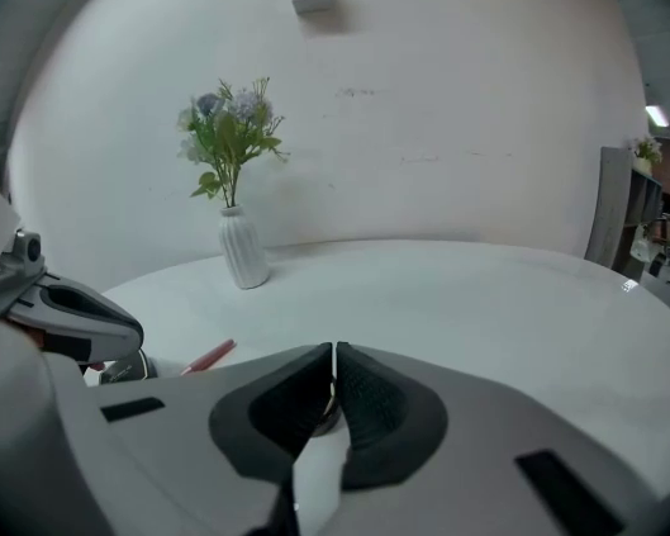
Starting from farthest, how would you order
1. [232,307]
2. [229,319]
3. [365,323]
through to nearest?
[232,307], [229,319], [365,323]

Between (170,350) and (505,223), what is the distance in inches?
27.85

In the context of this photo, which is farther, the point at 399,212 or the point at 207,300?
the point at 399,212

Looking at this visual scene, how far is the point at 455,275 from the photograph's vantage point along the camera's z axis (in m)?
0.249

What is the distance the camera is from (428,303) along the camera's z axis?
209 millimetres

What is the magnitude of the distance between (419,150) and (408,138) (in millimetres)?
34

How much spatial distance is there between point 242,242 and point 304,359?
0.213 metres

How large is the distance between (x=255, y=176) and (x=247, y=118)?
170 millimetres

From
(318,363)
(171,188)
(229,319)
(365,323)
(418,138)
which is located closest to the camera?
(318,363)

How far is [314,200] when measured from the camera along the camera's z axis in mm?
391

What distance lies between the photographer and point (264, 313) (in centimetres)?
23.2

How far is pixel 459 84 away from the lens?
255 millimetres

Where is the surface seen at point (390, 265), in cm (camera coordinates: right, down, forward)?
(8.9, -0.3, 29.9)

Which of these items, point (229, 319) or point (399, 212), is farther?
point (399, 212)

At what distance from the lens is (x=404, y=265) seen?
0.294m

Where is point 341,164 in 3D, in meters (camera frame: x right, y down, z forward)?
(0.013, -0.211, 0.354)

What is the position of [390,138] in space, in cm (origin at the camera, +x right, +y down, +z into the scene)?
(11.3, -25.9, 32.6)

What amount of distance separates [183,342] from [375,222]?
0.397m

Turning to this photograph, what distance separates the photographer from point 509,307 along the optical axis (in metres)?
0.173

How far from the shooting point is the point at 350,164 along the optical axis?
1.158ft

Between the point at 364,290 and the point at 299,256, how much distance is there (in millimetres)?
174

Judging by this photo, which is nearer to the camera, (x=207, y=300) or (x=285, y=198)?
(x=207, y=300)

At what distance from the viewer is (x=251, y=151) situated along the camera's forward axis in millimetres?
261
